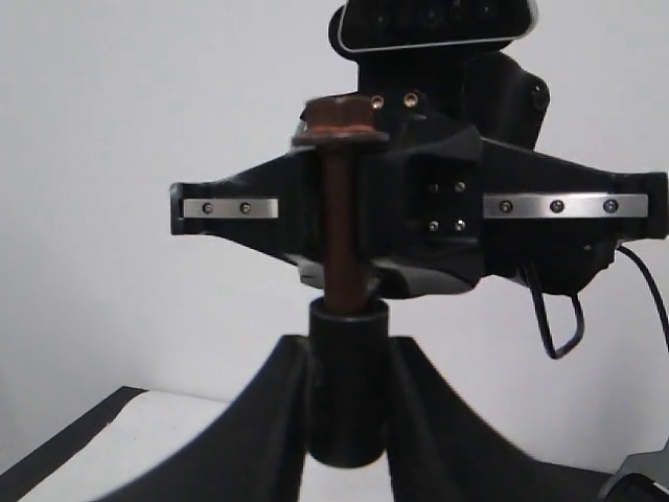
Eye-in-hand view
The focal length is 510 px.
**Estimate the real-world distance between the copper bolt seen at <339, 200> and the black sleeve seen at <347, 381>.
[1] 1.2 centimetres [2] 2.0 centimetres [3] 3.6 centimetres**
[3]

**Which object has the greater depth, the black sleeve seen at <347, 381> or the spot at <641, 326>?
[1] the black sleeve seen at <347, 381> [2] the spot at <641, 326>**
[2]

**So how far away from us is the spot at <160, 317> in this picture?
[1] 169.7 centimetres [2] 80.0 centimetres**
[2]

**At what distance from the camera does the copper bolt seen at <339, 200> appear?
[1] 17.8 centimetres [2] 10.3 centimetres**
[2]

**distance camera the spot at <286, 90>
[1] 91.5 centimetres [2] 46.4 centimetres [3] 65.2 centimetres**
[3]

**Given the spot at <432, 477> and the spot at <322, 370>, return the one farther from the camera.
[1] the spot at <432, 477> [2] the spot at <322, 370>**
[2]

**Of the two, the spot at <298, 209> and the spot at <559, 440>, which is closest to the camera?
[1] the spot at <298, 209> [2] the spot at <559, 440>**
[1]

